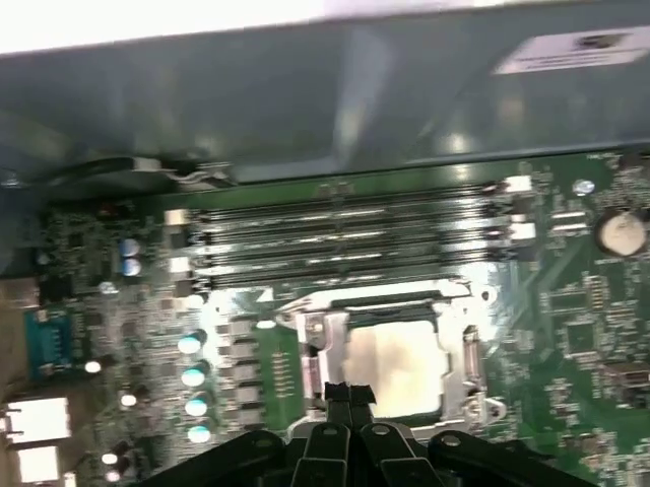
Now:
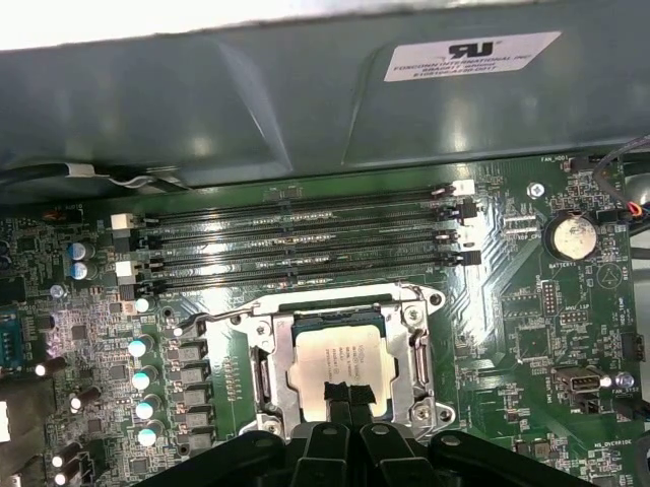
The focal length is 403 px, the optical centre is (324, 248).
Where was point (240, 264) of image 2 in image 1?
[291, 260]
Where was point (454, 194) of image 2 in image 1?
[507, 190]
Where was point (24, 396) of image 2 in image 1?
[74, 393]
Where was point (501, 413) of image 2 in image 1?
[549, 408]
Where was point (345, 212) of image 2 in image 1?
[397, 208]
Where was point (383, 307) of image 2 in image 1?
[435, 303]
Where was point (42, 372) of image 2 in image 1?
[92, 369]
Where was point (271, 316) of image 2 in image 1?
[322, 312]
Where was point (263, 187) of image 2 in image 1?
[313, 183]
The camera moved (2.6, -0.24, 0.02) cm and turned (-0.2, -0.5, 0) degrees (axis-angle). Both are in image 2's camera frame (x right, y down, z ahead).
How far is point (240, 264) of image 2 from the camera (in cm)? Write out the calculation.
Same point in image 1: (291, 260)
Lens distortion: small
Without the rotation = (291, 260) rotated by (0.2, 0.5, 0) degrees = (295, 259)
Disparity in x = 295 - 240 = 55 px
Pixels from centre = 295 - 324 = -29 px
Depth = (focal length · move right - pixels from centre · move ahead) / disparity = (403 · 2.6 - (-29) · 0.02) / 55 = (1047.8 - (-0.58)) / 55 = 1048.38 / 55 = 19.1 cm
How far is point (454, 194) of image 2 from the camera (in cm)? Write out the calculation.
Same point in image 1: (507, 190)
Lens distortion: small
Without the rotation = (507, 190) rotated by (0.2, 0.5, 0) degrees = (511, 188)
Disparity in x = 511 - 454 = 57 px
Pixels from centre = 511 - 324 = 187 px
Depth = (focal length · move right - pixels from centre · move ahead) / disparity = (403 · 2.6 - 187 · 0.02) / 57 = (1047.8 - 3.74) / 57 = 1044.06 / 57 = 18.3 cm
